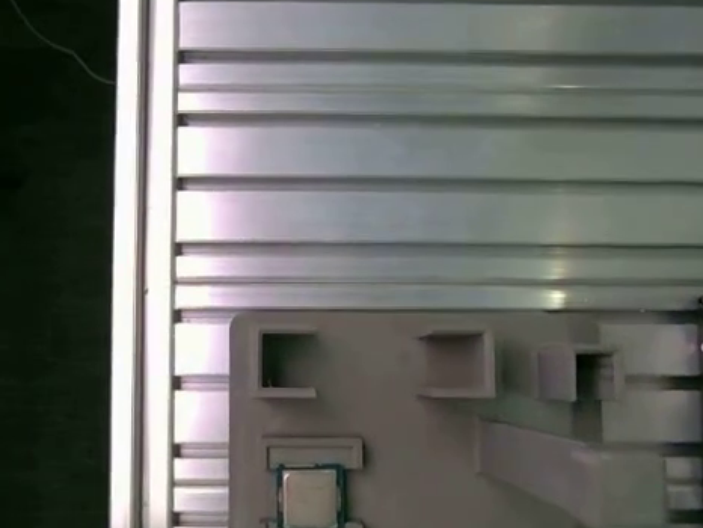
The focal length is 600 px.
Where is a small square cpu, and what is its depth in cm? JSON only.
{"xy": [310, 489], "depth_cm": 33.2}
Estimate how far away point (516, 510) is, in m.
0.346
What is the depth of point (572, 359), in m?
0.311
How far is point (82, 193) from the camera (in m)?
1.221
